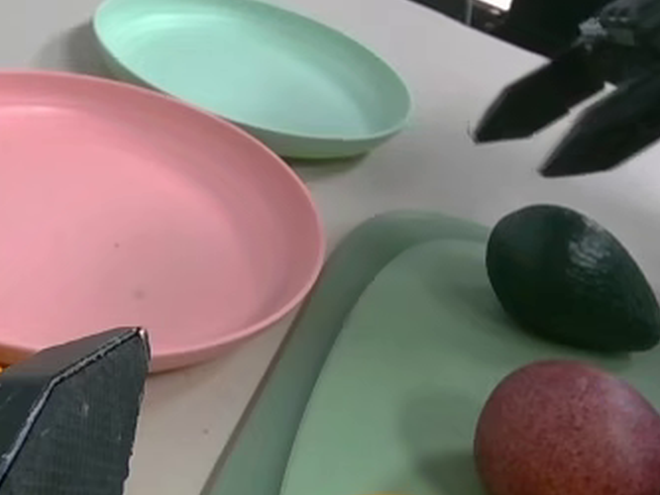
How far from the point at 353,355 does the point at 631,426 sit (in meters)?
0.103

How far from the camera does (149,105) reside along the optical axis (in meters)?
0.377

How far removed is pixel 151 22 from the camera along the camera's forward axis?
0.489 m

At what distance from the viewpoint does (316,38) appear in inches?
21.39

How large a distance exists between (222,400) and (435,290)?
0.123 metres

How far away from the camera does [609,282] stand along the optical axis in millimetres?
332

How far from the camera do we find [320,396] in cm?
26.8

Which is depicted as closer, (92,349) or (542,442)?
(92,349)

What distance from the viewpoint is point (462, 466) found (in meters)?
0.263

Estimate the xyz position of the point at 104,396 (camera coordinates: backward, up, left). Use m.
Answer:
(-0.087, -0.017, 0.025)

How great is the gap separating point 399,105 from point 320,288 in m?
0.189

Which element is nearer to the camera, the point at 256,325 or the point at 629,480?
the point at 629,480

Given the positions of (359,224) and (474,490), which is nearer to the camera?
(474,490)

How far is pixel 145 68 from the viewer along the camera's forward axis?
1.430 feet

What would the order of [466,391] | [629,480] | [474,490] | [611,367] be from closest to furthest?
[629,480] → [474,490] → [466,391] → [611,367]

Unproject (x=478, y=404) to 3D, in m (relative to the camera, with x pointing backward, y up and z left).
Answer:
(-0.292, -0.060, -0.056)

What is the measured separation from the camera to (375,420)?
0.268 meters

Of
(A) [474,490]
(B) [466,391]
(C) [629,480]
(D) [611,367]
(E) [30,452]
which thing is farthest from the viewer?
(D) [611,367]

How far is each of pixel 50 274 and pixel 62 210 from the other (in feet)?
0.137

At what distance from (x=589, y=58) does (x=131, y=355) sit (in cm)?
30.0

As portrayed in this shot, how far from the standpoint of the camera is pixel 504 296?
13.20 inches

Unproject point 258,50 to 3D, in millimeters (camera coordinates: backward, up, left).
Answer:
(-525, 130, 47)

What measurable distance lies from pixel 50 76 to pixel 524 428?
0.884ft
